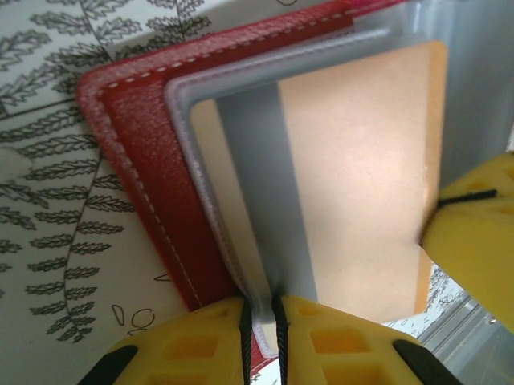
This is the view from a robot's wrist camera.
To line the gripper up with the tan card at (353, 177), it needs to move 0.02 m to the right.
